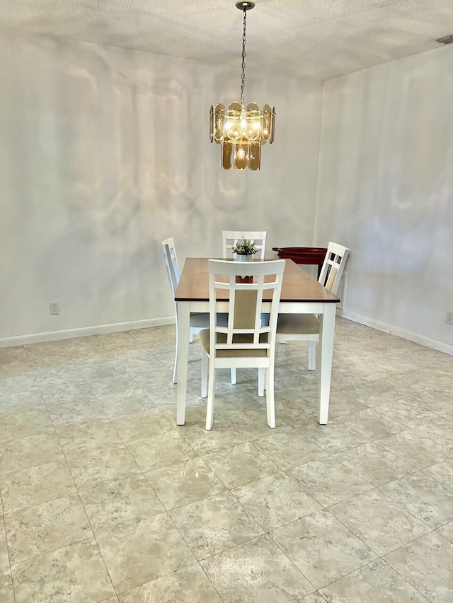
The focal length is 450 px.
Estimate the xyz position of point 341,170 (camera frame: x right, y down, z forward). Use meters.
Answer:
(1.23, -1.41, 4.85)

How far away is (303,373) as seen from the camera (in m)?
3.40

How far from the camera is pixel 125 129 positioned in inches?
160

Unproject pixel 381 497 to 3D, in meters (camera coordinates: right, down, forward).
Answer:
(0.69, 0.87, 2.01)

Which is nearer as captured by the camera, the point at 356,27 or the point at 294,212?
the point at 356,27

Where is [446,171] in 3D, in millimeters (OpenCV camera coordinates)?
(1836, -1088, 3773)

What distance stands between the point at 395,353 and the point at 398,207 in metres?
1.39

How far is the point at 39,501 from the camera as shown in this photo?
1.93 metres

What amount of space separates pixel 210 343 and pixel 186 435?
525 millimetres

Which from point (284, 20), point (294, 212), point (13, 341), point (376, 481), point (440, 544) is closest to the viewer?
point (440, 544)

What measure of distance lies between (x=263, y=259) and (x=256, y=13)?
1.82 m

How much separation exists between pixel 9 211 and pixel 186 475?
2.71 metres

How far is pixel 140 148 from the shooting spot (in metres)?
4.14

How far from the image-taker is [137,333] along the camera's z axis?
4.31 metres

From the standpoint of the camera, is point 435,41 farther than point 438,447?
Yes

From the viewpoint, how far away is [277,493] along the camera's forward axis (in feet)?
6.63

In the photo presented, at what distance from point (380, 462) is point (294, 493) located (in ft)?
1.75

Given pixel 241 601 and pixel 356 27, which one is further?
pixel 356 27

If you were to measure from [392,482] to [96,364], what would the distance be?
228cm

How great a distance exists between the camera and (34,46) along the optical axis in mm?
3564

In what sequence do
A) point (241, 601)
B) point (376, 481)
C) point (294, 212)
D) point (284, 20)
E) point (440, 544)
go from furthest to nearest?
1. point (294, 212)
2. point (284, 20)
3. point (376, 481)
4. point (440, 544)
5. point (241, 601)

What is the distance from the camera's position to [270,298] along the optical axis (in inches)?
97.3

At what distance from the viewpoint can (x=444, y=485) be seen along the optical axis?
210cm
